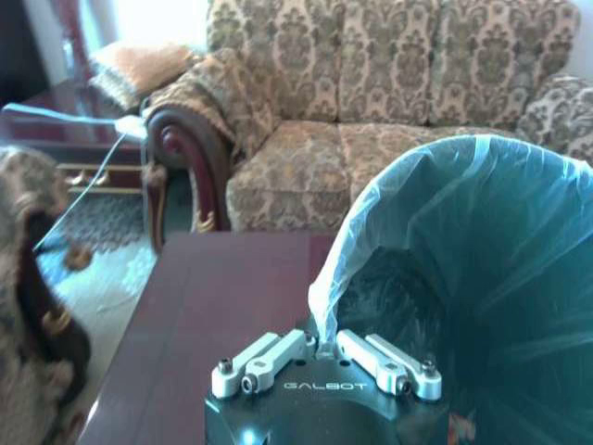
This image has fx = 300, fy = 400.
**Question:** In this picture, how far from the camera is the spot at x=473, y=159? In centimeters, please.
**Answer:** 24.5 cm or so.

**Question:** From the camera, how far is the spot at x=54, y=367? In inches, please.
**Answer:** 38.1 in.

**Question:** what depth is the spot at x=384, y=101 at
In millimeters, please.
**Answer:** Roughly 1718 mm from the viewpoint.

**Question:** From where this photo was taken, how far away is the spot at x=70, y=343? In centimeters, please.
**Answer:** Approximately 105.1 cm.

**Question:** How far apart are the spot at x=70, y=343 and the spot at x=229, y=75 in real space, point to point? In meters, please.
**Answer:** It comes to 0.999 m.

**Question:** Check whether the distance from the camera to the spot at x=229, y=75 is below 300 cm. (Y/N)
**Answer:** Y.

